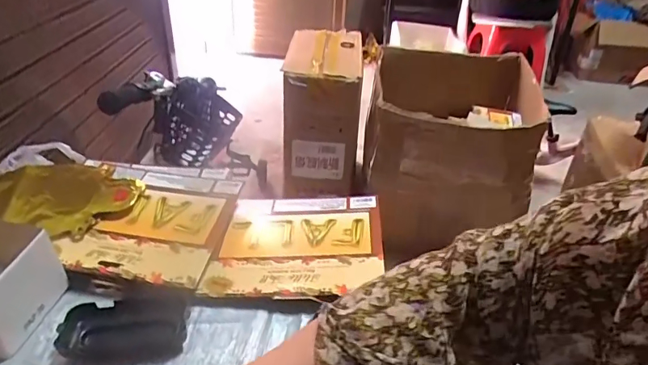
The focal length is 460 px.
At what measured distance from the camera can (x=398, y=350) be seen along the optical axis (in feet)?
1.008

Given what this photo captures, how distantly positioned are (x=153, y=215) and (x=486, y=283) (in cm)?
38.2

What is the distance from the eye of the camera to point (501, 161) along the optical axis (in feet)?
4.587

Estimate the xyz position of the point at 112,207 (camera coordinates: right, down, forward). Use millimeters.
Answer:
(-244, 29, 535)

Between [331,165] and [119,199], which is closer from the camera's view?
[119,199]

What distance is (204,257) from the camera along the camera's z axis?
19.35 inches

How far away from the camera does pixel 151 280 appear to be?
1.546 feet

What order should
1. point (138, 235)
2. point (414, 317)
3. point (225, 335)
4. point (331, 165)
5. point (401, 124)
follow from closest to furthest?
point (414, 317) < point (225, 335) < point (138, 235) < point (401, 124) < point (331, 165)

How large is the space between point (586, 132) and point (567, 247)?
186.5 cm

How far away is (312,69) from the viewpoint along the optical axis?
1.535m

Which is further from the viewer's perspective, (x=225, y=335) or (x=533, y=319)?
(x=225, y=335)

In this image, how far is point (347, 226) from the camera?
0.543 metres

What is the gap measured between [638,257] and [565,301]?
0.173ft

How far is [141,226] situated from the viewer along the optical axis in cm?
52.4

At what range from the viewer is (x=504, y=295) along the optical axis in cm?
31.0

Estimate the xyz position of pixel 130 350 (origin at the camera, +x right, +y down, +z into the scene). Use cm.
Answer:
(-17.8, 15.5, 42.8)

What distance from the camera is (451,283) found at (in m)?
0.324

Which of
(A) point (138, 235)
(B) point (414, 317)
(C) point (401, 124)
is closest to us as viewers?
(B) point (414, 317)

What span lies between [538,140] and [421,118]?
1.368ft

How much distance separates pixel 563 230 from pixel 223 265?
0.344m

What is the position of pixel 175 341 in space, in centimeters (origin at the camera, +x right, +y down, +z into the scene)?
(-14.0, 14.9, 43.7)

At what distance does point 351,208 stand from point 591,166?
5.265 ft
